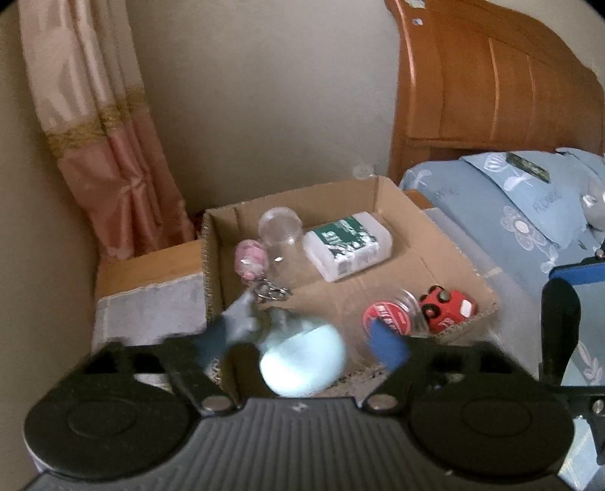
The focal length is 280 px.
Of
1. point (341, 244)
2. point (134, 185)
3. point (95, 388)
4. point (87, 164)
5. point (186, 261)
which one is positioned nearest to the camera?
point (95, 388)

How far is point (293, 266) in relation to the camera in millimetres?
342

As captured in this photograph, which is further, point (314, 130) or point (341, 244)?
point (314, 130)

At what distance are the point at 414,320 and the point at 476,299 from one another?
0.240 feet

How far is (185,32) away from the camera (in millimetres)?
540

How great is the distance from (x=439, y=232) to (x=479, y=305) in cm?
9.2

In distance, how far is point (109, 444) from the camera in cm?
3.6

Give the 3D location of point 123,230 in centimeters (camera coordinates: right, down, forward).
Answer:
(-38.6, -5.2, 53.0)

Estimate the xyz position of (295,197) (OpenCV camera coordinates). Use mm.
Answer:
(-5, -73, 360)

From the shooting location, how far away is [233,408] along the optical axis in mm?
57

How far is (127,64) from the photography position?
0.410 metres

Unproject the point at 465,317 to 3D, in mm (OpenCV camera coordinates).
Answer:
(149, 56, 218)

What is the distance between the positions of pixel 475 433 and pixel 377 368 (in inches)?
5.87

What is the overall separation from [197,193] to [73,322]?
59.2cm

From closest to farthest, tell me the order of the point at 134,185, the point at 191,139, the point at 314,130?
the point at 134,185
the point at 191,139
the point at 314,130

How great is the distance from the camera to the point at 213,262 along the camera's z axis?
0.972ft

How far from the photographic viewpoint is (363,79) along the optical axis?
0.755m

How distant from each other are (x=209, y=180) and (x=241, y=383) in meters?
0.775

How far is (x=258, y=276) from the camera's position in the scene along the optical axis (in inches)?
12.08

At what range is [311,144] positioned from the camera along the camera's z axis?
87.9cm

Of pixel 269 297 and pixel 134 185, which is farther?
pixel 134 185

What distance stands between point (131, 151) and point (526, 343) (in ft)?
2.377

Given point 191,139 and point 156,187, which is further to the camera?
point 191,139
